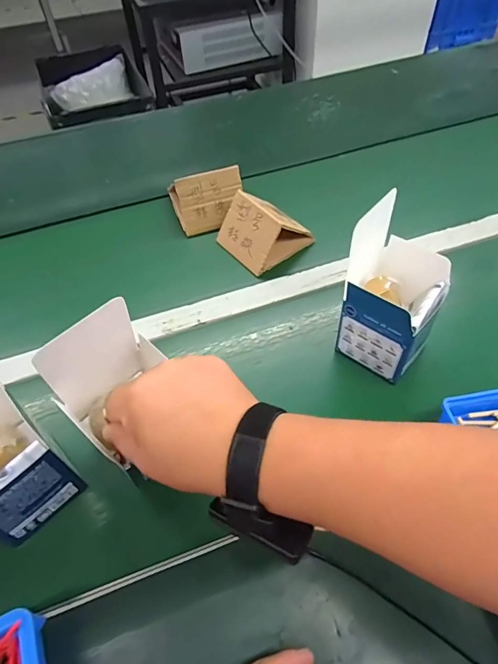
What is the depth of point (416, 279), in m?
0.415
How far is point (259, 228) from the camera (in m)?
0.581
